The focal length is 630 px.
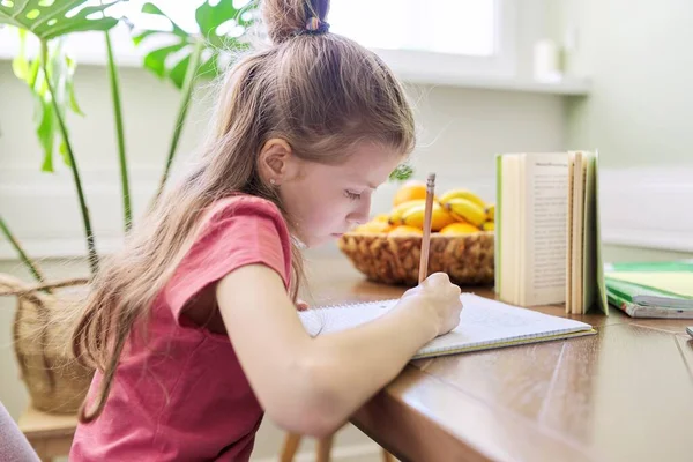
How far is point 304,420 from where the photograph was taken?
51 cm

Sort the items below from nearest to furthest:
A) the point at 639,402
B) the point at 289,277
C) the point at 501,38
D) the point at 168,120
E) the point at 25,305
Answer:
the point at 639,402, the point at 289,277, the point at 25,305, the point at 168,120, the point at 501,38

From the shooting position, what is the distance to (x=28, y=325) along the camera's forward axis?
1.15m

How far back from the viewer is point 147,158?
5.28 ft

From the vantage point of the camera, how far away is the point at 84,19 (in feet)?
3.54

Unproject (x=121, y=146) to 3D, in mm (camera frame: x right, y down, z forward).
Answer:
(-451, -170, 1270)

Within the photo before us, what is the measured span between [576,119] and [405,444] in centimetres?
171

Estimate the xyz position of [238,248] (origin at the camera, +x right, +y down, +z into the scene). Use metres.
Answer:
(-0.10, 0.02, 0.59)

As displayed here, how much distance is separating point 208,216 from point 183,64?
2.98 ft

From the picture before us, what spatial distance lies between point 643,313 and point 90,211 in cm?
126

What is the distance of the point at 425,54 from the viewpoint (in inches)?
76.9

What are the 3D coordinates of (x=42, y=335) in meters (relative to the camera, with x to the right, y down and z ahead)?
(-0.56, 0.19, 1.17)

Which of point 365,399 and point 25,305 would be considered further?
point 25,305

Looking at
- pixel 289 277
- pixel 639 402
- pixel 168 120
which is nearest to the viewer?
pixel 639 402

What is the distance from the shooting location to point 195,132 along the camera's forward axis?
1654mm

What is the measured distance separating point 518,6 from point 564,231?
50.7 inches

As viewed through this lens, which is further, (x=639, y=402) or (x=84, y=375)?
(x=84, y=375)

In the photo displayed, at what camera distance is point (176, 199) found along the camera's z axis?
771 mm

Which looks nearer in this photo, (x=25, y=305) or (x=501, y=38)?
(x=25, y=305)

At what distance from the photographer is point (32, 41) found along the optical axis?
1468 mm

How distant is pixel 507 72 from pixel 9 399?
171 cm

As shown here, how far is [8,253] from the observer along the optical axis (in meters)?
1.50

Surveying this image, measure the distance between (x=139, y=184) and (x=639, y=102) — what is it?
134 cm
